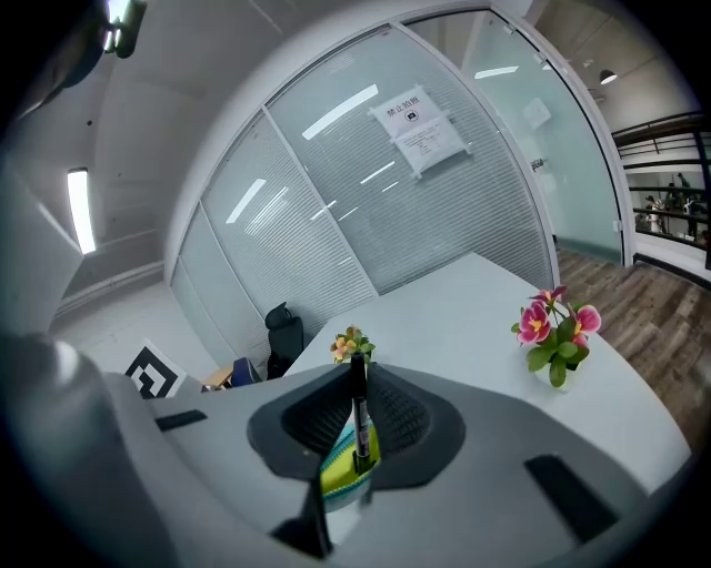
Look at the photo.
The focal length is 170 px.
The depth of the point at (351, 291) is 108 centimeters.
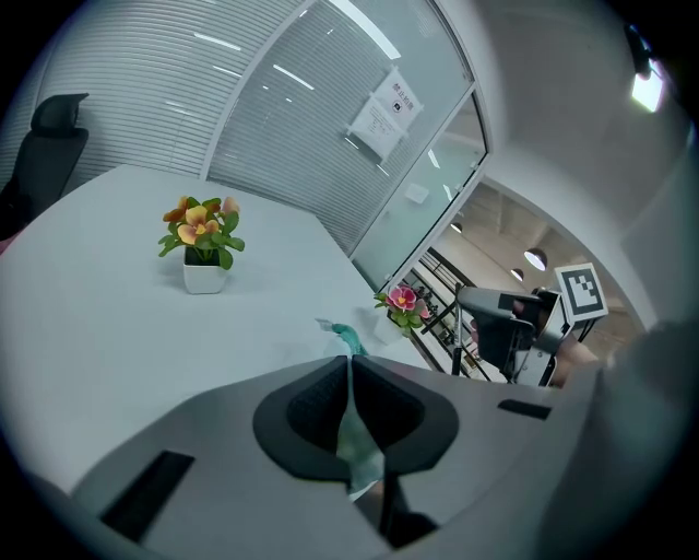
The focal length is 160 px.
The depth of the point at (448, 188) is 165 centimeters.
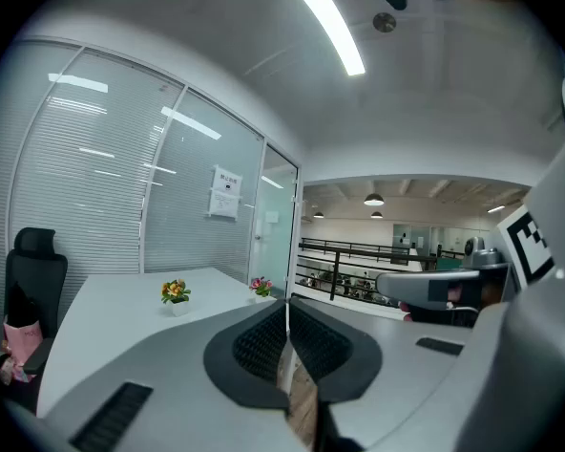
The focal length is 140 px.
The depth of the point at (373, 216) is 479 centimeters.
